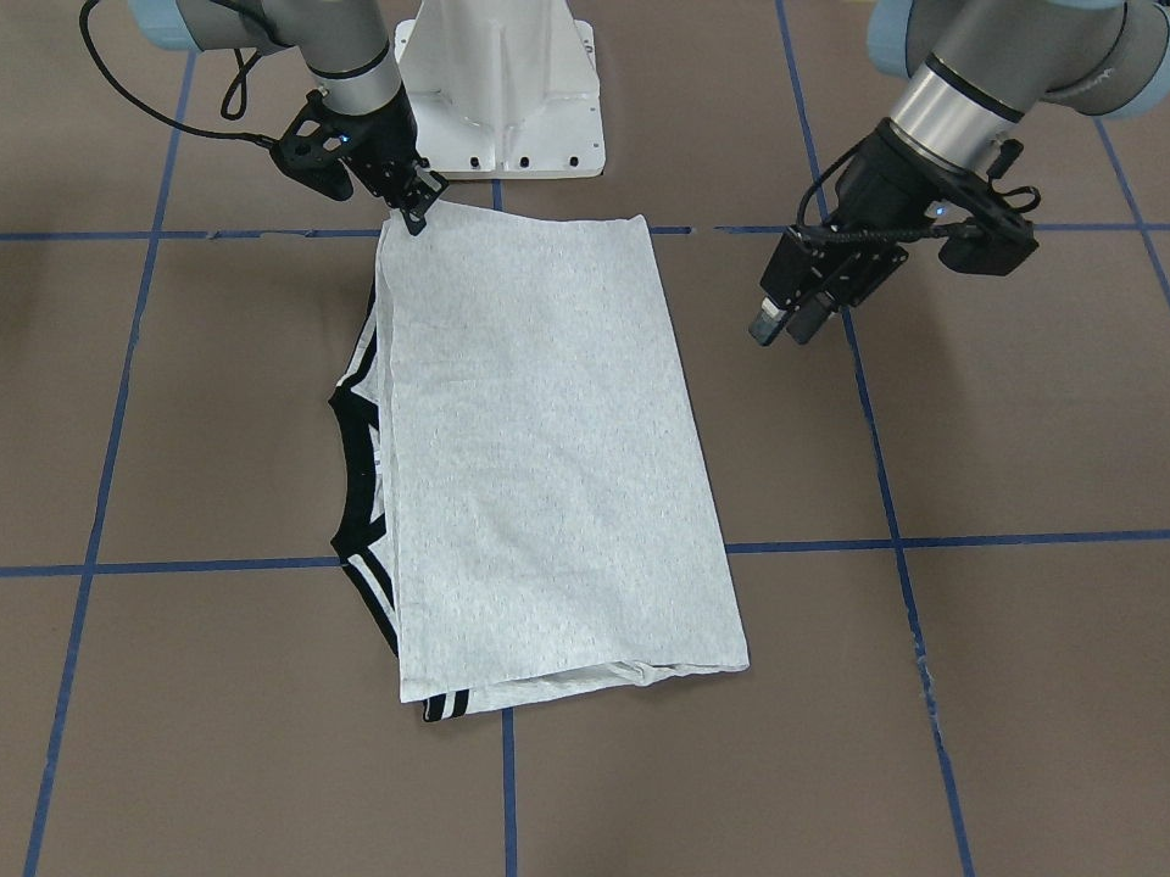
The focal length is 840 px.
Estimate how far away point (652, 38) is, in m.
1.141
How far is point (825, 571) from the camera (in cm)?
84.4
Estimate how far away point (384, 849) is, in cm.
72.1
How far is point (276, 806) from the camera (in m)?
0.732
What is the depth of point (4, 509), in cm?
83.2
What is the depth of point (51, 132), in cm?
102.3
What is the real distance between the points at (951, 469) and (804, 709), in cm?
31.0
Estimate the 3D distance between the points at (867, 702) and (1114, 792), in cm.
23.0
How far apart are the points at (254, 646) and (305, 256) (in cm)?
44.6
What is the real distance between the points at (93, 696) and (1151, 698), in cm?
99.3
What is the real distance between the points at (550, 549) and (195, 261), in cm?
53.1
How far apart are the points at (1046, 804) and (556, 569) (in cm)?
48.9
